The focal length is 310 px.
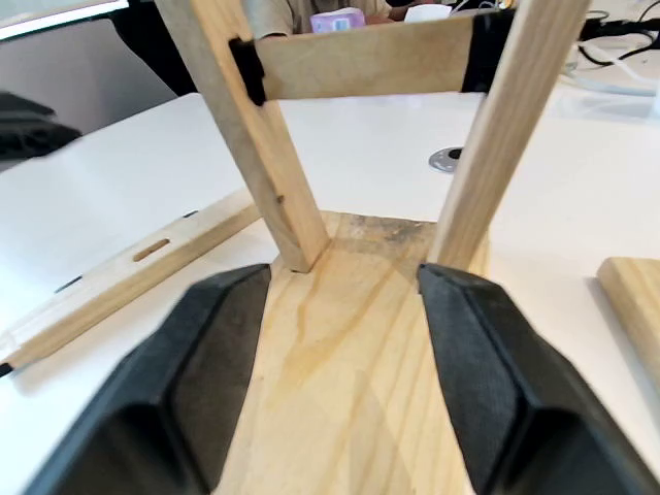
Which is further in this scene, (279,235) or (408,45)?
(279,235)

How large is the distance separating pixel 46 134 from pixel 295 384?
237 millimetres

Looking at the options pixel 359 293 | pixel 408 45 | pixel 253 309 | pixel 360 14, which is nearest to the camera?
pixel 253 309

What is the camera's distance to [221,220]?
0.282 meters

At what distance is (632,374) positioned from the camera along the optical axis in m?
0.144

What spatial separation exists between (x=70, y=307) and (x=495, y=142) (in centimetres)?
28.8

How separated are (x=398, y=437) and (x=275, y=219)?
12.5 cm

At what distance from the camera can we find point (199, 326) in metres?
0.062

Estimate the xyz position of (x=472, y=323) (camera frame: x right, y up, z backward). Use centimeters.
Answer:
(2.9, -1.3, -6.5)

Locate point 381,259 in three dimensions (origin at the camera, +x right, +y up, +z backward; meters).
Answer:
(0.030, 0.002, -0.200)

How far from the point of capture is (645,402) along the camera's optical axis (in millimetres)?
135

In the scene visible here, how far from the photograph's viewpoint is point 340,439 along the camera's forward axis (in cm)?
12.8

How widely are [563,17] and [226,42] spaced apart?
5.09 inches

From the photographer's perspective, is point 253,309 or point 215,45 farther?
point 215,45

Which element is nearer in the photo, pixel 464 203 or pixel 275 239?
pixel 464 203

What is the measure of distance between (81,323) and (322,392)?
0.650ft

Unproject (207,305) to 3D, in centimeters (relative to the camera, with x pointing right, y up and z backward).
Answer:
(-2.7, -0.9, -6.7)

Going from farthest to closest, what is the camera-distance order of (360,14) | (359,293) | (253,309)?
(360,14)
(359,293)
(253,309)

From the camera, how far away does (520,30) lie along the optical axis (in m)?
0.099

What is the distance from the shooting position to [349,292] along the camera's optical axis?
0.184 m

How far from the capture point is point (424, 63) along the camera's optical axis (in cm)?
12.5

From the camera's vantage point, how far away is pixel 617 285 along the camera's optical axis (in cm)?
16.7

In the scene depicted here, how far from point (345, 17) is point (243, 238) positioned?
0.468 m
